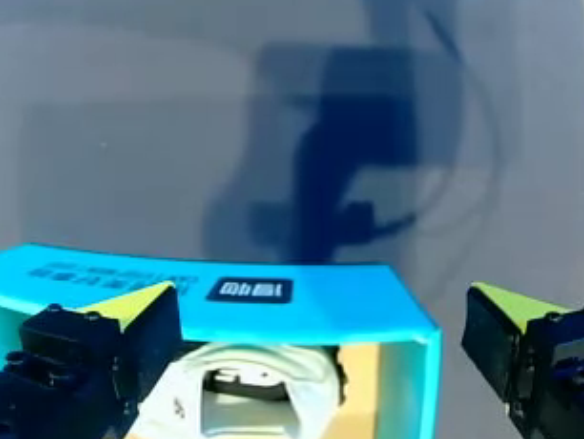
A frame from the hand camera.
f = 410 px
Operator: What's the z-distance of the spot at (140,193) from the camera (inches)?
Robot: 13.7
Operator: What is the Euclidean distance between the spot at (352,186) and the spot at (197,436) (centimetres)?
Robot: 23.5
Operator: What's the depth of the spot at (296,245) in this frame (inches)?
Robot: 13.7
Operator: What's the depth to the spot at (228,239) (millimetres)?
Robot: 349
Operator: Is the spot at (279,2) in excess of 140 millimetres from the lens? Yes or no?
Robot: Yes
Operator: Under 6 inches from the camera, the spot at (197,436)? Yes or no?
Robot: No
